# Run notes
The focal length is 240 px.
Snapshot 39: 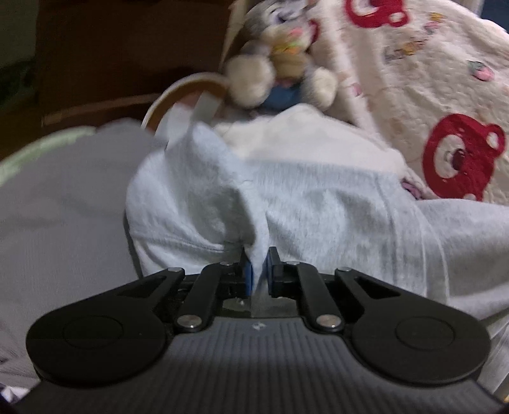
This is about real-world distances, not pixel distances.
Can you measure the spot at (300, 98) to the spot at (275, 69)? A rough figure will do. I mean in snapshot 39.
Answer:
11cm
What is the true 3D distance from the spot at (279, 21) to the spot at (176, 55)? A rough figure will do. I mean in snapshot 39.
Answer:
31cm
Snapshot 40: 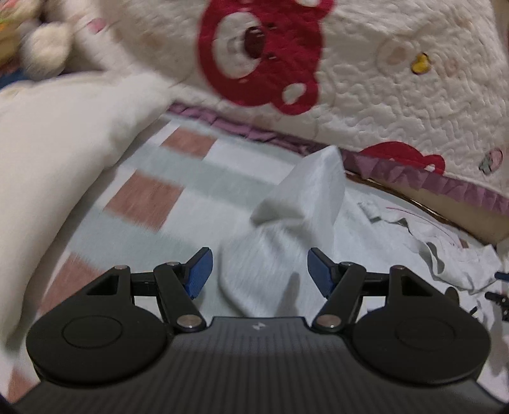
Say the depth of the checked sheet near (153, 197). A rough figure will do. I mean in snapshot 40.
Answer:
24cm
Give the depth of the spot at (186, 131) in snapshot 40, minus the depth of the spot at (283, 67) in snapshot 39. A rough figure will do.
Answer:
-13cm
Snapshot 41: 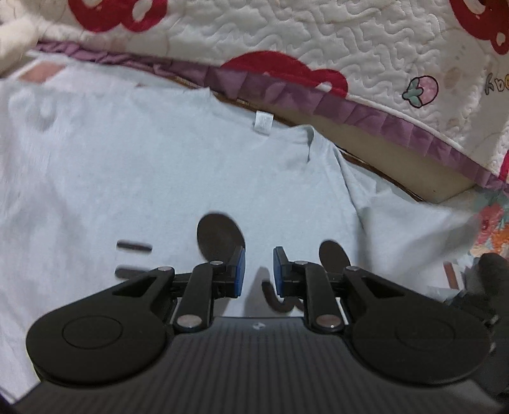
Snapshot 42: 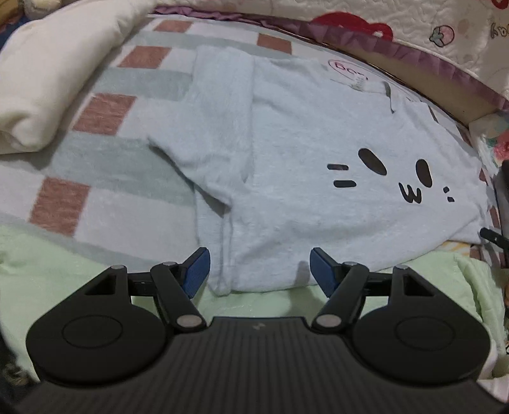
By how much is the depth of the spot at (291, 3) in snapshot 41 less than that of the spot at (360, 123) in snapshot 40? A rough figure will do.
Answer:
13cm
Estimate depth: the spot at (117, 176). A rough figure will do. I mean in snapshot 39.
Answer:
24cm
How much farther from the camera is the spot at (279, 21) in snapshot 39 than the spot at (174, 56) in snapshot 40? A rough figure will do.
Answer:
13cm
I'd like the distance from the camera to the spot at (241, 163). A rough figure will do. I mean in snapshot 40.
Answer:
33cm
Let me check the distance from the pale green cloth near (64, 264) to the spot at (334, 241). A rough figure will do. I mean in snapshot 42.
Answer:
24cm
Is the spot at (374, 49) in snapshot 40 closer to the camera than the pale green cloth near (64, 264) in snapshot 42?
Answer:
no
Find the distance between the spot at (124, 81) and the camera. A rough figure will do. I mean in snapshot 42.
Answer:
25cm
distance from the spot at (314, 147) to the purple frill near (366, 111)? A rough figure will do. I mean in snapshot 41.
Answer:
11cm
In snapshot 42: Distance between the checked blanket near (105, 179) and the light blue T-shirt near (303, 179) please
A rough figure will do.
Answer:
20cm
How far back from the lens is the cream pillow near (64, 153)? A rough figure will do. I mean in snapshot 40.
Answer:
17cm
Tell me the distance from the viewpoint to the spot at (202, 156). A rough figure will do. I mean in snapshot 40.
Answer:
32cm
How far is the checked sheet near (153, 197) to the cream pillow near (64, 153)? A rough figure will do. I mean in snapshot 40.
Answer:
11cm
